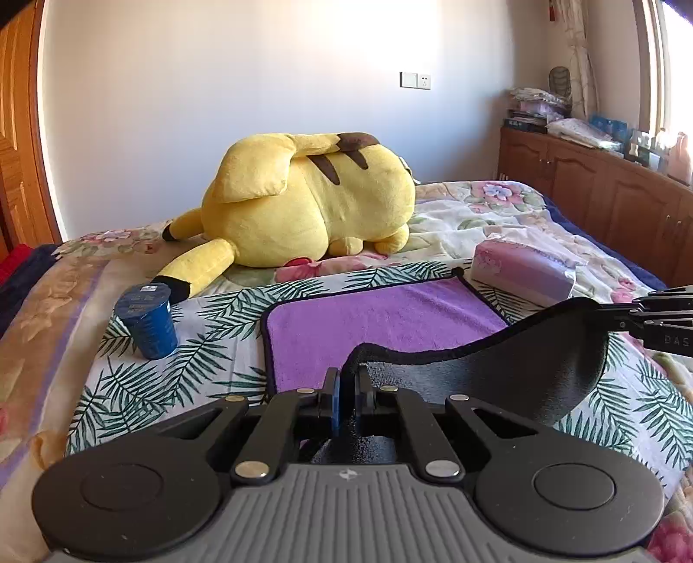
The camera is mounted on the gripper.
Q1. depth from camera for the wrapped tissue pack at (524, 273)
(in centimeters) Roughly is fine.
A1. 40 cm

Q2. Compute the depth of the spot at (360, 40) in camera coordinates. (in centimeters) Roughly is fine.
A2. 116 cm

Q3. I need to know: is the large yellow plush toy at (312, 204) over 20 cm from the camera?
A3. yes

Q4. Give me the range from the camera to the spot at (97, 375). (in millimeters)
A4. 271 mm

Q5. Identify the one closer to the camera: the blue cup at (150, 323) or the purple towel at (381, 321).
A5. the blue cup

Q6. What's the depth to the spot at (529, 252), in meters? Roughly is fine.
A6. 0.41 m

